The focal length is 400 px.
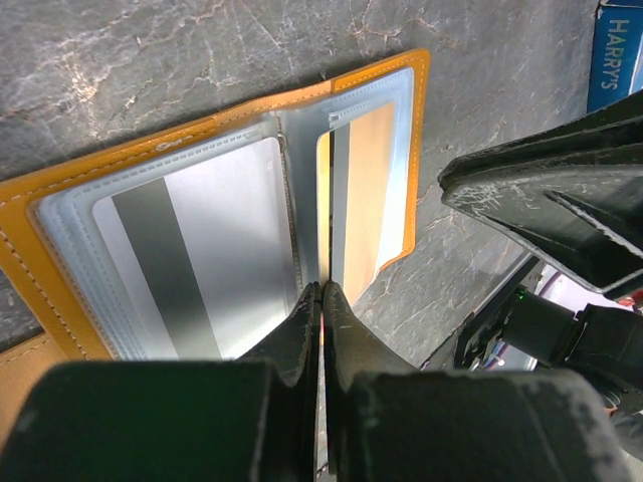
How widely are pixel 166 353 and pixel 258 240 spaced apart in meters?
0.044

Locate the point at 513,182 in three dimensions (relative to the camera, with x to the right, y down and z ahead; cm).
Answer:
(6.7, -2.2, 14.1)

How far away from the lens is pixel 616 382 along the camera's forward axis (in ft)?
1.094

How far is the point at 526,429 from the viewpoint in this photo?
0.099ft

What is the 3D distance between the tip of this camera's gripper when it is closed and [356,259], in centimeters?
2.3

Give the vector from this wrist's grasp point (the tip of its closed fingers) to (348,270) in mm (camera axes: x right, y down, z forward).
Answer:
(10, -8, 11)

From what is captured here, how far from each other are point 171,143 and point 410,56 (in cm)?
10.7

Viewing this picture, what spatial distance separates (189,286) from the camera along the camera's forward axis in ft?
0.375

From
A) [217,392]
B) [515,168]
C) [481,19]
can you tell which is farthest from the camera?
[481,19]

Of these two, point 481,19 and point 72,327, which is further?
point 481,19

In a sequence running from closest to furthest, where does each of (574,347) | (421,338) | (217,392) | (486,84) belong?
(217,392) → (486,84) → (421,338) → (574,347)

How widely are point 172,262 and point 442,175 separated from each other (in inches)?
4.22

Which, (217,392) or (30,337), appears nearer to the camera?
(217,392)

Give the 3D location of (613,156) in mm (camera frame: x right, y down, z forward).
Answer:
(96, -29, 131)

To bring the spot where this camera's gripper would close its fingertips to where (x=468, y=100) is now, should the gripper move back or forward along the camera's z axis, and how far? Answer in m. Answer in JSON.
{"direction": "forward", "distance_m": 0.065}

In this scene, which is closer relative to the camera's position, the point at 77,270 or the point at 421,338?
the point at 77,270

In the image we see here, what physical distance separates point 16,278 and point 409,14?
0.512ft

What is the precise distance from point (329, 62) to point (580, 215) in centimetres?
10.8

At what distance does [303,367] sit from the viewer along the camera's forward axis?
2.93 inches

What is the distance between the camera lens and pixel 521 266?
1.468 feet

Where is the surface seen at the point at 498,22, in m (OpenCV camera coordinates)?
(0.091, -0.116, 0.206)

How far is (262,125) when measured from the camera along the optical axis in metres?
0.115

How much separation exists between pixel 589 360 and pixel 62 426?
423 mm

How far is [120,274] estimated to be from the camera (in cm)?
9.9

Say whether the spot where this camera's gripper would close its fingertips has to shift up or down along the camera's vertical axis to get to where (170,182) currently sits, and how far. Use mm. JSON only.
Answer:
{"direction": "up", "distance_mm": 35}

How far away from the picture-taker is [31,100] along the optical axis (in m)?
0.081

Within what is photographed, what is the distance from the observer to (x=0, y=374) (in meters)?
0.095
